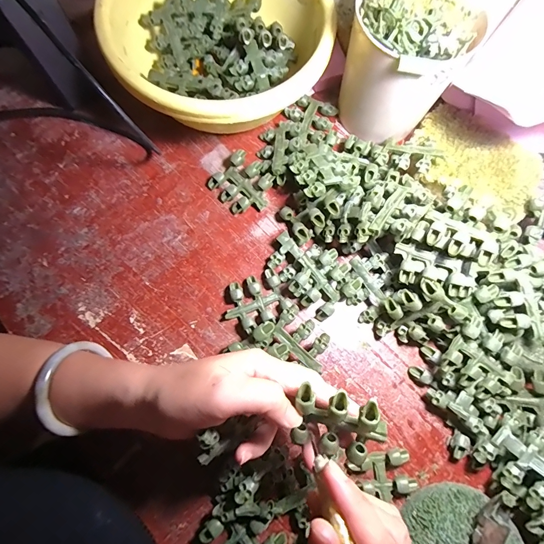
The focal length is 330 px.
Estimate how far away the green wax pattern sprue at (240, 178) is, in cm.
36.0
